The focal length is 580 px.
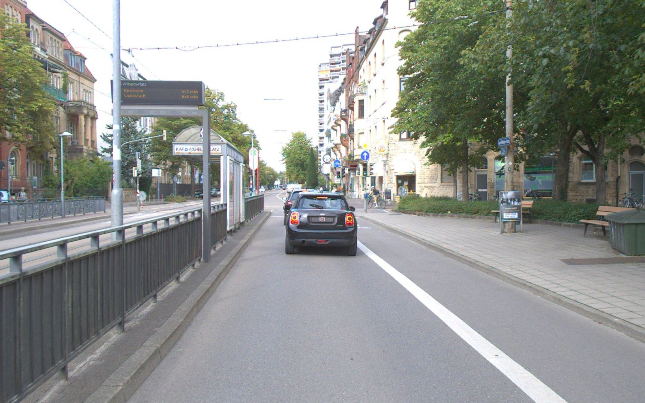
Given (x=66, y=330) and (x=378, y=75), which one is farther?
(x=378, y=75)

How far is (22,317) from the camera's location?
3.43m

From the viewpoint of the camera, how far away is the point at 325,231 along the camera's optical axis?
42.0 ft

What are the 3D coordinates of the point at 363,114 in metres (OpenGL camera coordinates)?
(4.54, 9.12, -63.34)

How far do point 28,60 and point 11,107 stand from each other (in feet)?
11.2

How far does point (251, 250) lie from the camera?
1406 centimetres

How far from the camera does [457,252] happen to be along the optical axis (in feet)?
44.9

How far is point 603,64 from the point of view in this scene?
12.6 m

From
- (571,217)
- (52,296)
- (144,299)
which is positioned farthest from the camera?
(571,217)

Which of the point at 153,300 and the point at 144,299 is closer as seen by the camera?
the point at 144,299

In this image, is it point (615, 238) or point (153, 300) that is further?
point (615, 238)

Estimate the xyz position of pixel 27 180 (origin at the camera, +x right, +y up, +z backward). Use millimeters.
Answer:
(-26341, 1774, -52012)

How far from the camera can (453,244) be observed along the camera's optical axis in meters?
15.3

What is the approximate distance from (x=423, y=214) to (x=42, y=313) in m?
25.2

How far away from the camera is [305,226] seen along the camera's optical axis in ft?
42.1

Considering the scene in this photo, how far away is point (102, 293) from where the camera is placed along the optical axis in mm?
4842

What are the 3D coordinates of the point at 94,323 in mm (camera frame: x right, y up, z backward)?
(-1835, -940, -4702)

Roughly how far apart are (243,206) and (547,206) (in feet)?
37.6

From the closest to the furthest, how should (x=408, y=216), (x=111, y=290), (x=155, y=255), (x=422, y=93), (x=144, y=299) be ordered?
(x=111, y=290) < (x=144, y=299) < (x=155, y=255) < (x=408, y=216) < (x=422, y=93)

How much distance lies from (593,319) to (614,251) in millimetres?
6081

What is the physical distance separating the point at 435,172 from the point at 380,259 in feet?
118

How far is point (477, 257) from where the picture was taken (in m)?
12.6

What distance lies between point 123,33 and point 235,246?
8136 mm
